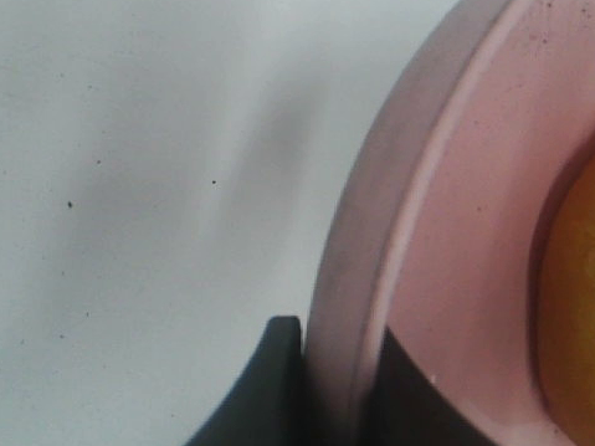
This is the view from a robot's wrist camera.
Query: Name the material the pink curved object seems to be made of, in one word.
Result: Plastic
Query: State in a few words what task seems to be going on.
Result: Gripping a pink dish's rim
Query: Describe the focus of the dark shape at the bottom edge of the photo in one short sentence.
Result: The dark shape at the bottom edge is blurry and out of focus.
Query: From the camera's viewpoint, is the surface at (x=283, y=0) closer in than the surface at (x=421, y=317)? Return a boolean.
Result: False
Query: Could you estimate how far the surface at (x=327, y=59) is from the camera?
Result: 27.7 centimeters
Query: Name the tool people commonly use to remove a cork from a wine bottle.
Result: A corkscrew
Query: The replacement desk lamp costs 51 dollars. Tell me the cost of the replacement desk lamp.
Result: 51 dollars
